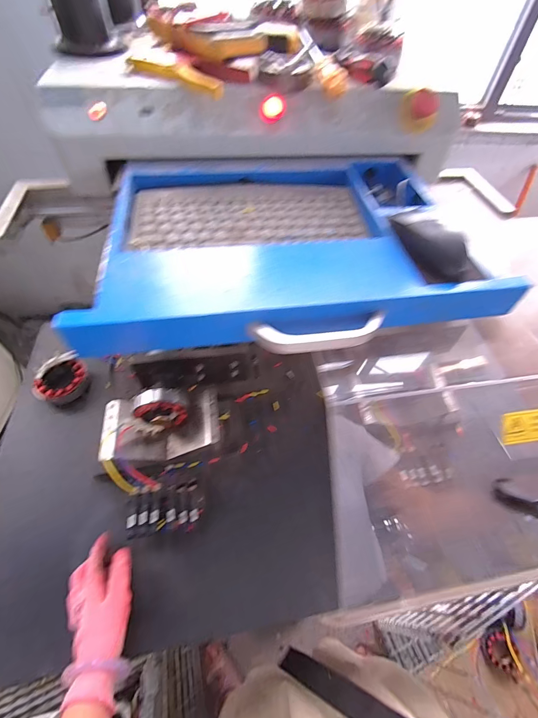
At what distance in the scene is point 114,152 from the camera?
1.488ft

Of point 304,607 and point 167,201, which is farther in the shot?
point 304,607

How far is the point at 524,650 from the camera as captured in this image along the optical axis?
95.7 centimetres

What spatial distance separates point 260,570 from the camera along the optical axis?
52.6cm

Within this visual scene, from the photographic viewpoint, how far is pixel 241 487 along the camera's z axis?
1.890 feet

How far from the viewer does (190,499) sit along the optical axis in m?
0.548

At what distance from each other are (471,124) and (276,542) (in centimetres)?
141.0

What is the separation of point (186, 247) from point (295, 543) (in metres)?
0.476

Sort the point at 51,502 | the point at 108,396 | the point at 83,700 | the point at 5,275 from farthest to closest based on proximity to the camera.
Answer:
the point at 5,275, the point at 108,396, the point at 51,502, the point at 83,700

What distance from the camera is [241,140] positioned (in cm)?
45.9

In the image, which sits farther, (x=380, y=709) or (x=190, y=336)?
(x=380, y=709)

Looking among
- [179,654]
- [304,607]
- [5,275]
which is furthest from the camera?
[5,275]

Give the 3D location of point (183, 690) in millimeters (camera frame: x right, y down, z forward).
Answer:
(-188, 739, 814)

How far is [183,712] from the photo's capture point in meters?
0.788

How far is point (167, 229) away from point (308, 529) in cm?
50.2

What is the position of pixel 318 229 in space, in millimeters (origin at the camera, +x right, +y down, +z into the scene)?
(65, -168, 418)

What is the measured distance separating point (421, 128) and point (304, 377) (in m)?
0.465

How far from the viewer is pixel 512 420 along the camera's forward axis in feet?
1.168

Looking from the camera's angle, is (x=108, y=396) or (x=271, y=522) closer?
(x=271, y=522)

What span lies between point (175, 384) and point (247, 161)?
38.0cm

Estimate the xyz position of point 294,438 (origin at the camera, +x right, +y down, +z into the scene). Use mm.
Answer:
(50, 145, 635)

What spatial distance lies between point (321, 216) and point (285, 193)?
0.212 ft

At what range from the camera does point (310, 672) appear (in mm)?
511
